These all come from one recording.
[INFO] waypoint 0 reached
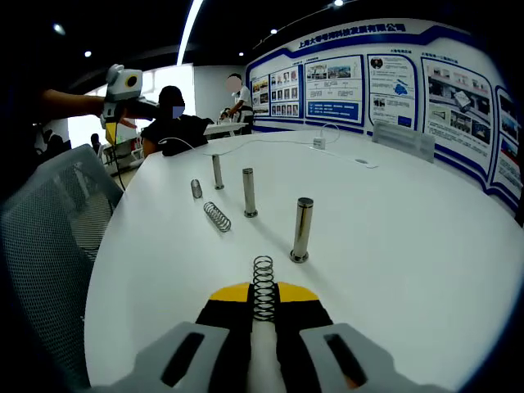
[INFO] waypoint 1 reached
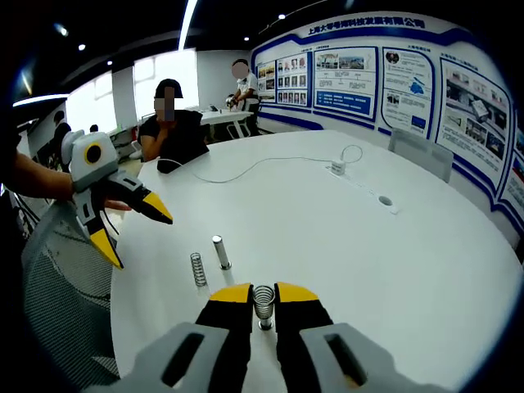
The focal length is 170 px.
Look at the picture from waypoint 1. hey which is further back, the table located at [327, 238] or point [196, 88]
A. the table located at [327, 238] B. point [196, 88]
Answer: B
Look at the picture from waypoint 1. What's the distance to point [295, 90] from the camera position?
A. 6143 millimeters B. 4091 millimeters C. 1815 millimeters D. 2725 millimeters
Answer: D
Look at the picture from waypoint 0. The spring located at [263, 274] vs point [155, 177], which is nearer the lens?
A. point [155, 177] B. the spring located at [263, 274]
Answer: B
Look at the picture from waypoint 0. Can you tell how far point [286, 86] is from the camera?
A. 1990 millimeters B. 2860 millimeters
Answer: B
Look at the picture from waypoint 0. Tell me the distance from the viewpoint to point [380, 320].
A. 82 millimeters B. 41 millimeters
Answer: A
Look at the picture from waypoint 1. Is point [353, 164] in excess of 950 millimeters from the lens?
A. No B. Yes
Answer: A
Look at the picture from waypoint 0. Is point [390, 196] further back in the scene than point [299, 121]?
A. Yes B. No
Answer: B
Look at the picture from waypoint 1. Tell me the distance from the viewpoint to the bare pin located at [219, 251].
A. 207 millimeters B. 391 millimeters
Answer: A
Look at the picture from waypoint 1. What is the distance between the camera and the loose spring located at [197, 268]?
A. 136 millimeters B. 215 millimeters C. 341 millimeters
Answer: B
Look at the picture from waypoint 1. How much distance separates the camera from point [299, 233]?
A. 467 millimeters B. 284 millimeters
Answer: B
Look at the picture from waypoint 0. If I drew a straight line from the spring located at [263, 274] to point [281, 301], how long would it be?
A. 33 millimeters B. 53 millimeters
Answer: B
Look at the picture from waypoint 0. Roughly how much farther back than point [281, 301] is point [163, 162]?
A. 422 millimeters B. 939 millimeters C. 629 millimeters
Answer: A
